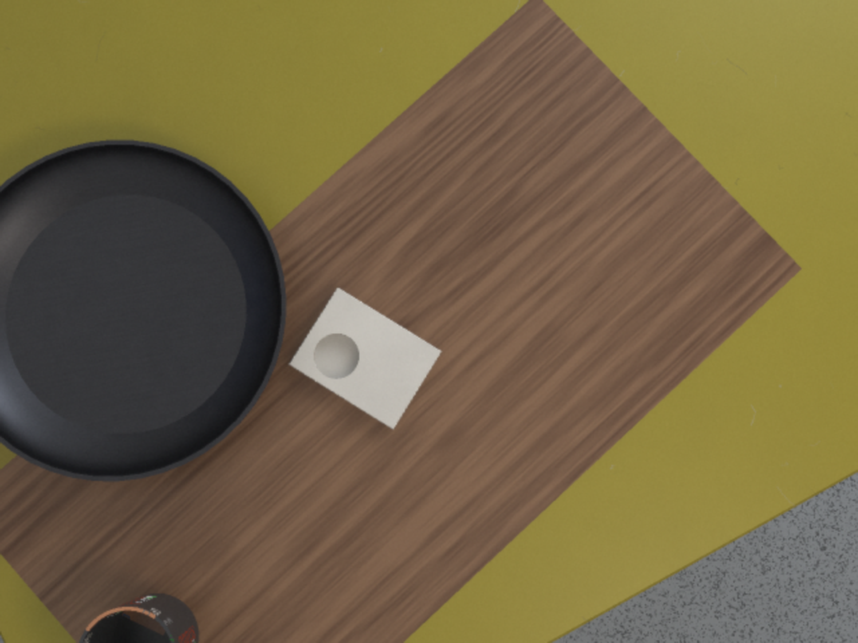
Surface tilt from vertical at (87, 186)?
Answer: 59 deg
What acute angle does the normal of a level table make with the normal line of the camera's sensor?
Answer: 6 deg
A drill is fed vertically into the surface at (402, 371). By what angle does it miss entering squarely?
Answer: 0 deg
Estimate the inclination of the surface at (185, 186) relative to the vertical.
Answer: 56 deg
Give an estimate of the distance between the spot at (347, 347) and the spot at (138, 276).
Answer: 6 inches
